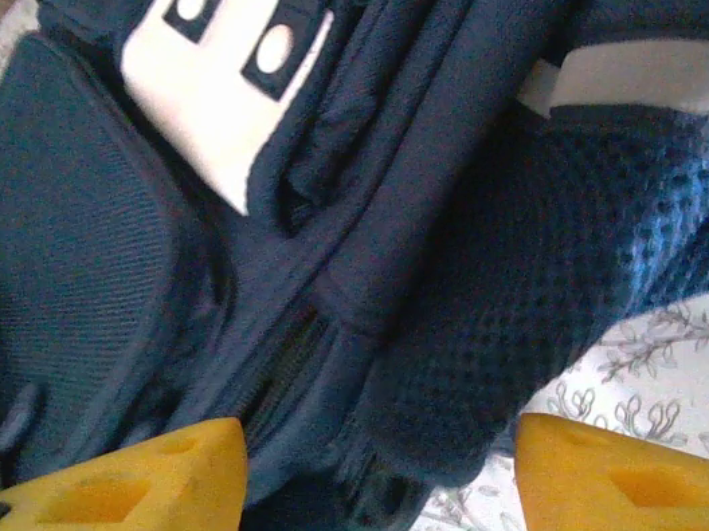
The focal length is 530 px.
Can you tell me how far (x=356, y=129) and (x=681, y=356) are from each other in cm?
10.5

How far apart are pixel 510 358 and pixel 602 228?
2.5 cm

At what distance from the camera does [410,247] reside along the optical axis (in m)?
0.122

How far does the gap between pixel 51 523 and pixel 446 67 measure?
10.8cm

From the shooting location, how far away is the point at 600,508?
0.061 metres

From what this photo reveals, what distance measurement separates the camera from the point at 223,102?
0.531 ft

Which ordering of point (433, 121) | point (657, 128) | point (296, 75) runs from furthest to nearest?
point (296, 75) → point (433, 121) → point (657, 128)

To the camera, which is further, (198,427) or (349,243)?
(349,243)

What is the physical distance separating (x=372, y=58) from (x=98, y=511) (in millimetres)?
105

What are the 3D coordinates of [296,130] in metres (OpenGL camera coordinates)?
(-0.015, 0.035, -0.137)

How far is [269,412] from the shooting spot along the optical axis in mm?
152

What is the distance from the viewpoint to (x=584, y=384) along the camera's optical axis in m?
0.151

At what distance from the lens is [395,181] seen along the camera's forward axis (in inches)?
4.88

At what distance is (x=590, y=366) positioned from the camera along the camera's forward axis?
151 millimetres

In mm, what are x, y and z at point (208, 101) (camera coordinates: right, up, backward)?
(-47, 53, -168)

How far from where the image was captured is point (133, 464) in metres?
0.075

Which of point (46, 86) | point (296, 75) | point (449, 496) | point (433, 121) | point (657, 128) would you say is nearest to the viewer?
point (657, 128)

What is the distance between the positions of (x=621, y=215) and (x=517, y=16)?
2.03 inches

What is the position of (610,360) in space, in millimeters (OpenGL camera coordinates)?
(73, -27, -147)

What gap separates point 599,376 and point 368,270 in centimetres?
7.7

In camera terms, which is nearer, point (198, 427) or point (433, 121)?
point (198, 427)

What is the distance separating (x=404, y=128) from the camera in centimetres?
12.4

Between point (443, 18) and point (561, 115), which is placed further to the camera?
point (443, 18)
